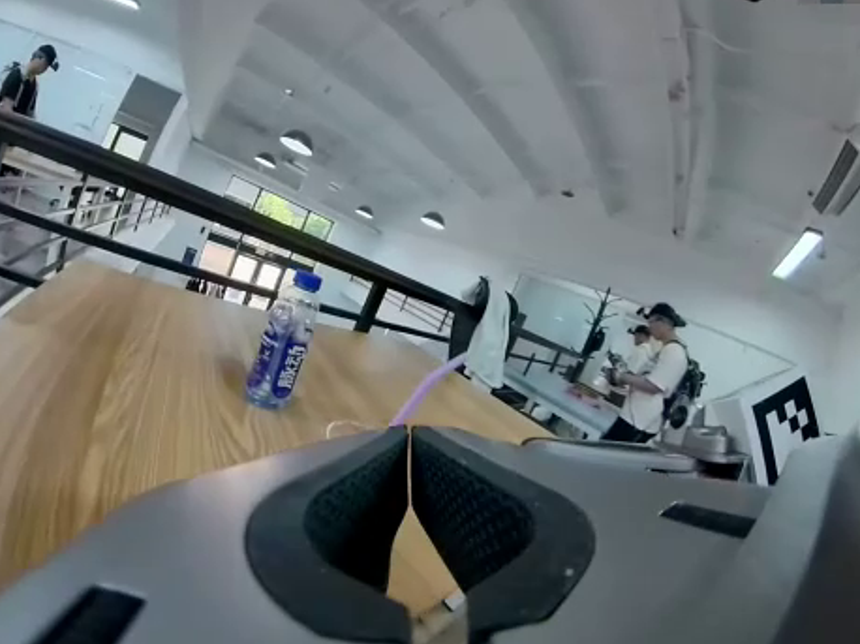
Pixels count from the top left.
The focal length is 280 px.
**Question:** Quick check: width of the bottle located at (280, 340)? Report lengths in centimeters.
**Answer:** Around 6.9 cm across.

